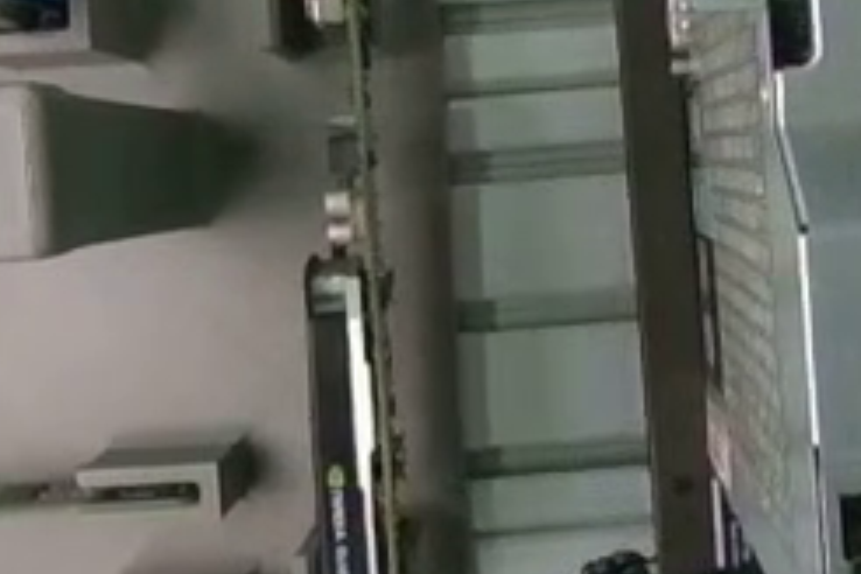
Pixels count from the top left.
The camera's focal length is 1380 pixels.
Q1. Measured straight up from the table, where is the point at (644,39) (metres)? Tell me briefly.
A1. It's 0.017 meters up.

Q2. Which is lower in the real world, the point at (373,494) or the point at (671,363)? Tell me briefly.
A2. It's the point at (671,363).

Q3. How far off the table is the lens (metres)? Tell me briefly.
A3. It's 0.369 meters up.

